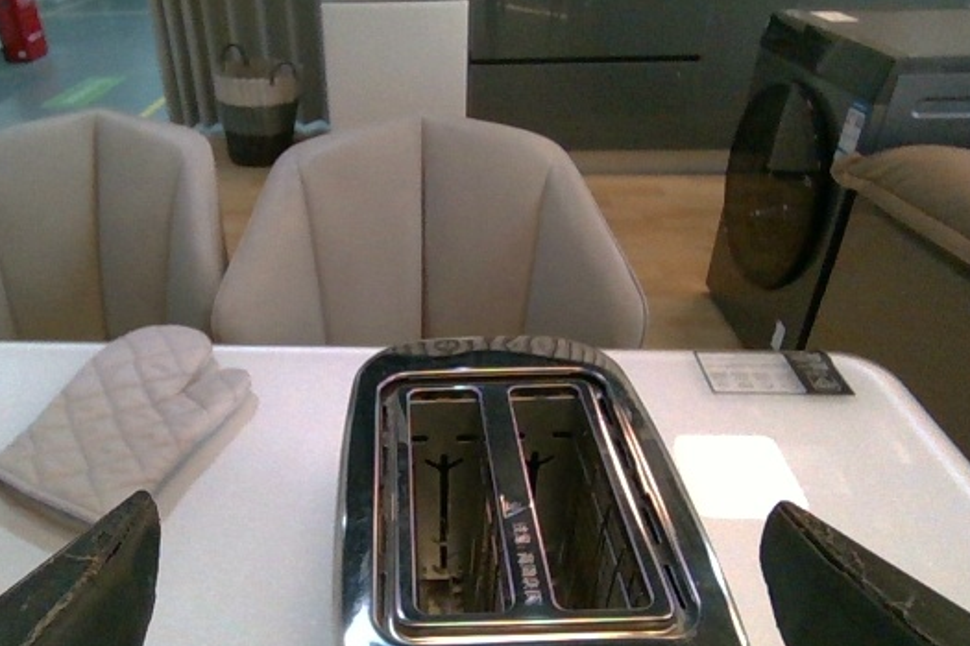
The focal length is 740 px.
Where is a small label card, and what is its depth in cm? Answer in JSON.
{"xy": [734, 370], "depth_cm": 74.2}
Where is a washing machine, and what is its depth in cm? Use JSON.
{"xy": [876, 83], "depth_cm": 152.9}
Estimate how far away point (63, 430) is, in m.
0.630
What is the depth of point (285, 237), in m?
0.883
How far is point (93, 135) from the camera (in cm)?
97.7
